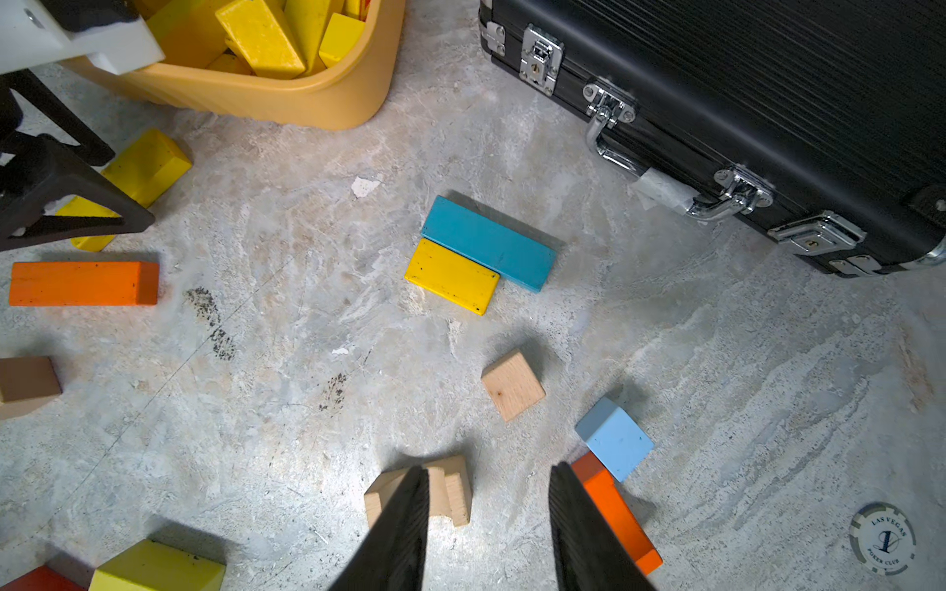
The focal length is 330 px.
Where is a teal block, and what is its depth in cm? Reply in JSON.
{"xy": [458, 228], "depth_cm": 22.8}
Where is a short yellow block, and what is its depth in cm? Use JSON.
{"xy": [441, 272], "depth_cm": 22.5}
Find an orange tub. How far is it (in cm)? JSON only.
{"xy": [333, 99], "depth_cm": 20.6}
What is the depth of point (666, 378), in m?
0.23
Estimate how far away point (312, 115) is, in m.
0.22
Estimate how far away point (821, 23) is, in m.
0.19
